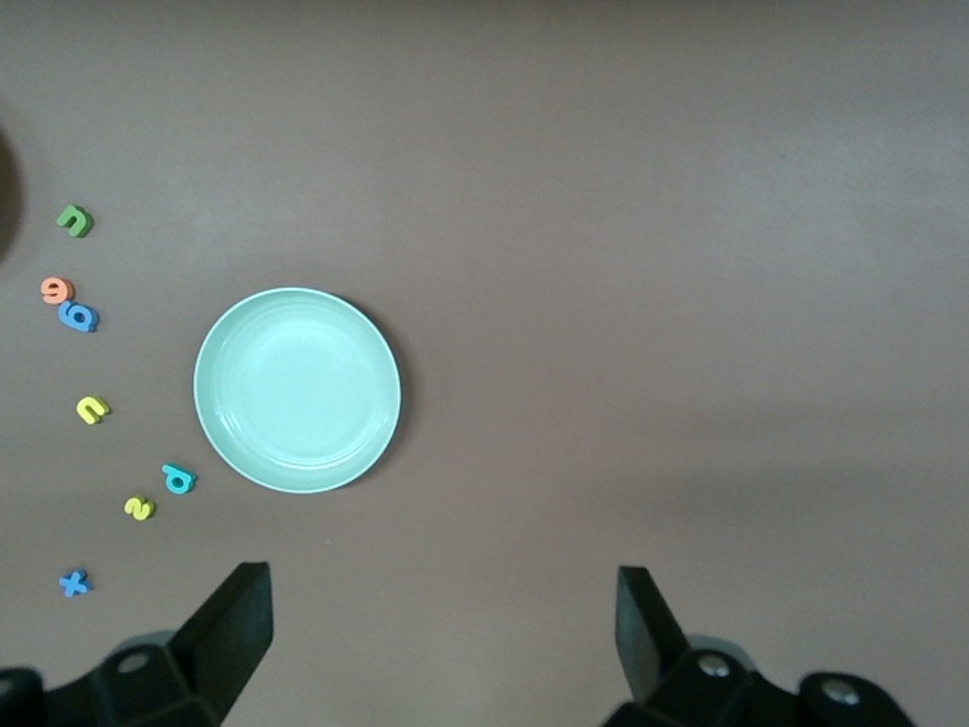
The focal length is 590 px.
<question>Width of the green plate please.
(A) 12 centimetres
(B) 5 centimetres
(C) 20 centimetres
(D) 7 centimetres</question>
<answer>C</answer>
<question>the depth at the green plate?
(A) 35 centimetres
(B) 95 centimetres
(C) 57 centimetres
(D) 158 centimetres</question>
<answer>C</answer>
